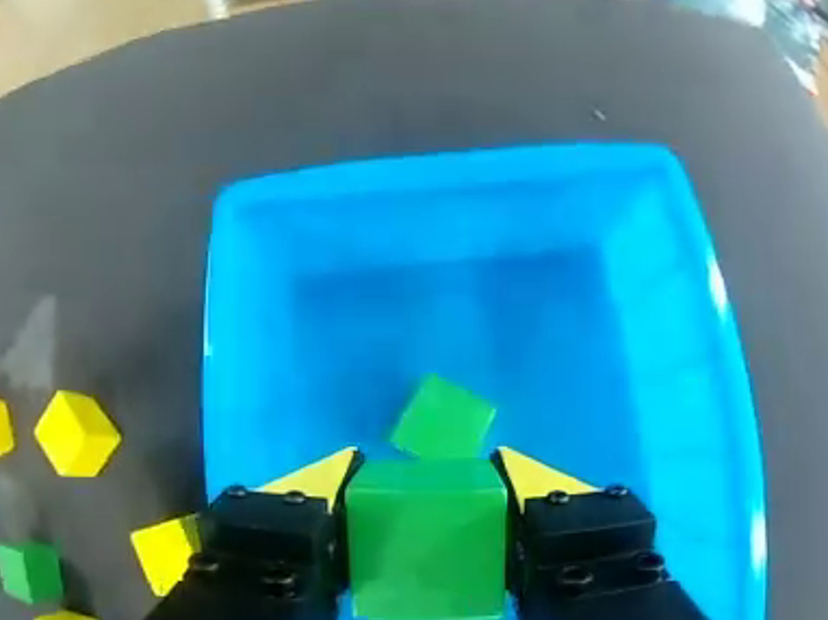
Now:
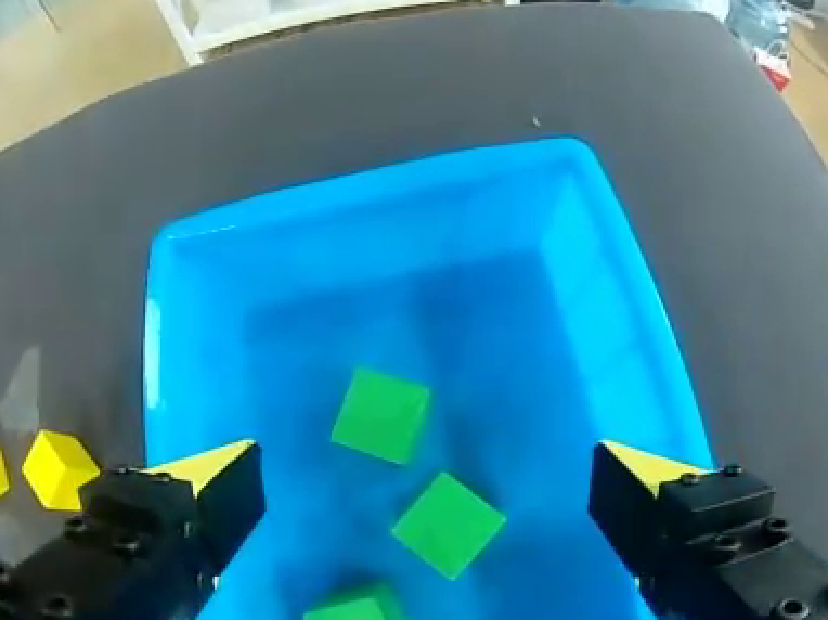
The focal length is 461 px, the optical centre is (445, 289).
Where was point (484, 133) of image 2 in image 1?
[546, 124]
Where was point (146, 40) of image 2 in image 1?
out of view
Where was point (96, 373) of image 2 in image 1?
[118, 337]
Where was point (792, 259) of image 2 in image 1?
[820, 285]
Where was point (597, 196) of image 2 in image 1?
[679, 216]
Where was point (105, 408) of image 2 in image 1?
[123, 368]
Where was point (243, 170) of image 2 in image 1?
[292, 133]
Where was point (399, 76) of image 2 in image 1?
[461, 53]
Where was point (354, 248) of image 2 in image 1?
[425, 234]
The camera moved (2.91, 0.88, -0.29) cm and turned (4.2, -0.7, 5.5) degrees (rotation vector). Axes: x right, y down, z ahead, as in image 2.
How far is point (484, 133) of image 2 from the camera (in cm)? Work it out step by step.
Match in image 1: (546, 124)
Lens distortion: too large to triangulate
Estimated depth ≈ 25.3 cm
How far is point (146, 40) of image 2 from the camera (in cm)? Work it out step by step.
Match in image 1: out of view, so can't triangulate
Estimated depth ≈ 149.2 cm
